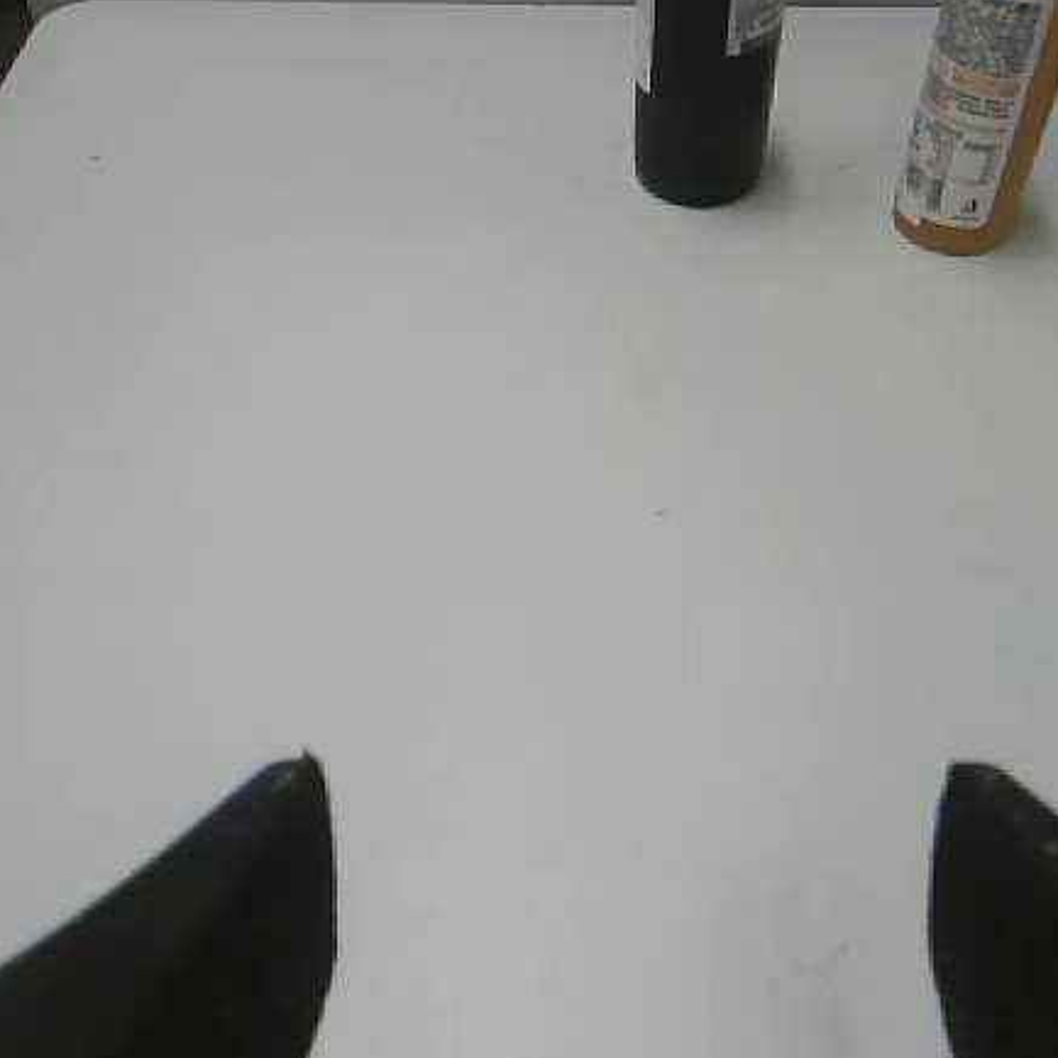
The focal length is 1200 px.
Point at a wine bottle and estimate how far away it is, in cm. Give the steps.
Pixel: (709, 35)
Edges: (636, 91), (770, 94)
Apparent span = √((770 - 636)² + (94 - 91)²) = 134 px
Physical span ≈ 5.8 cm
Distance from the camera = focal length × physical span / apparent span = 1200 × 5.8 / 134 = 51.9 cm
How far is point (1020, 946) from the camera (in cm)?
9.7
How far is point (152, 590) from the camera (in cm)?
40.9
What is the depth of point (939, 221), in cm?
51.9
